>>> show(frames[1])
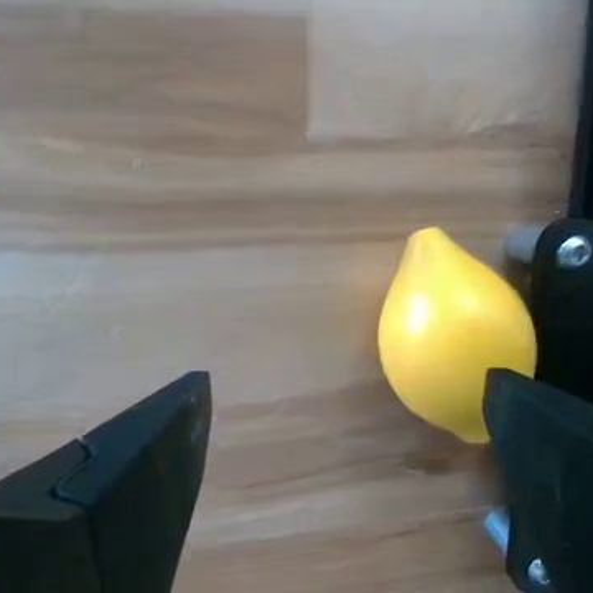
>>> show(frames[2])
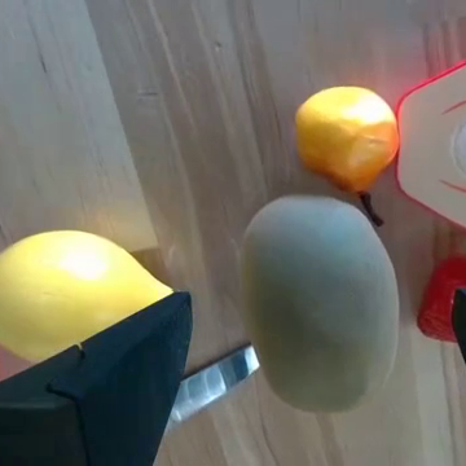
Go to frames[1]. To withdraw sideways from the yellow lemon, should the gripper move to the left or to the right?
left
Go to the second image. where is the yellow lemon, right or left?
left
